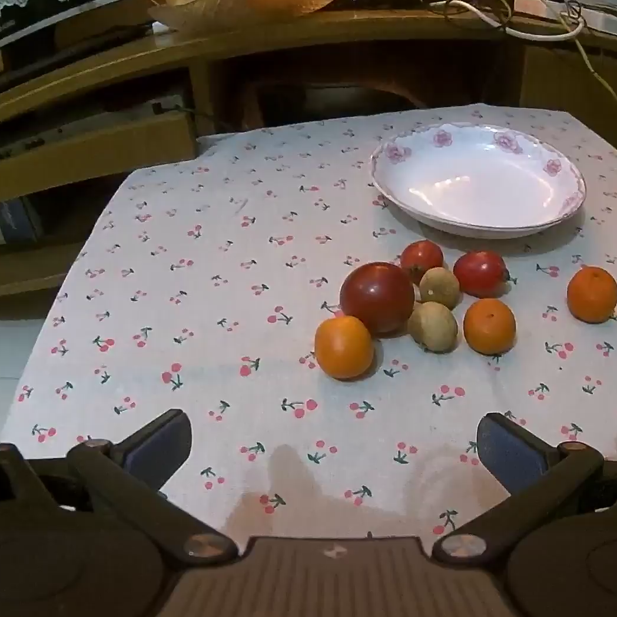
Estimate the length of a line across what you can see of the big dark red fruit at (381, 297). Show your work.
Physical size ~ 4.1 cm
Endpoints: (350, 274), (408, 317)
Size in pixels = sqrt((408 - 350)**2 + (317 - 274)**2) = 72 px
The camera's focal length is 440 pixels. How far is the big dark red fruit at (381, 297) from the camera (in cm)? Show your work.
Depth = focal length * physical size / size in pixels = 440 * 4.1 / 72 = 25.1 cm
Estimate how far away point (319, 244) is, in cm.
32.5
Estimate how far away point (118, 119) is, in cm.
45.0
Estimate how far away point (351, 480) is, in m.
0.196
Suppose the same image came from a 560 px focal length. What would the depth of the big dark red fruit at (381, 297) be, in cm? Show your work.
Depth = focal length * physical size / size in pixels = 560 * 4.1 / 72 = 31.9 cm
